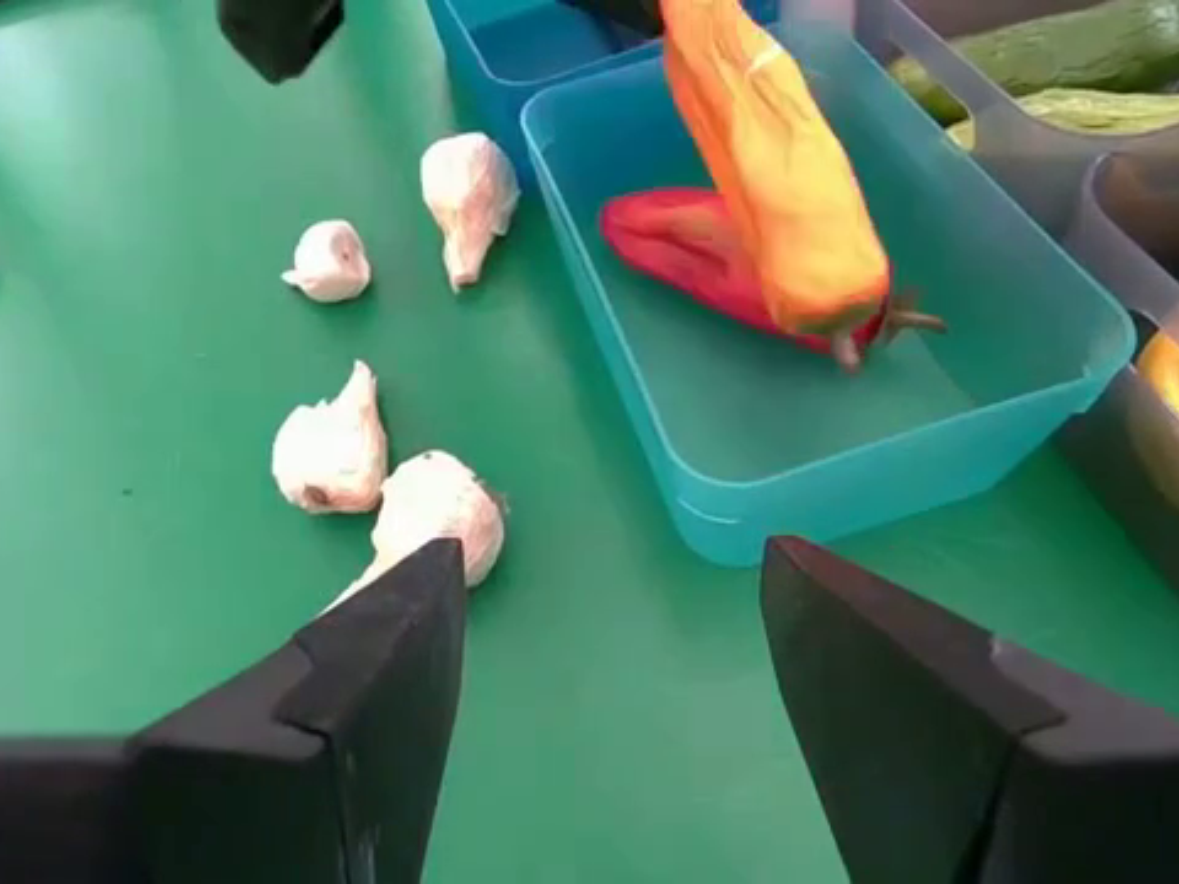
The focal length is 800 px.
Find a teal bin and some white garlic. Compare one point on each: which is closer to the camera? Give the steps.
Teal bin: pixel (816, 475), depth ≈ 20.0 cm
White garlic: pixel (330, 440), depth ≈ 27.2 cm
Depths: 20.0 < 27.2
Closer: teal bin
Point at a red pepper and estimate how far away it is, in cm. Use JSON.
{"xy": [669, 232], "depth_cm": 30.3}
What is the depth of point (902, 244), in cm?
28.8
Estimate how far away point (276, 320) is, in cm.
34.8
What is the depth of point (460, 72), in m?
0.422
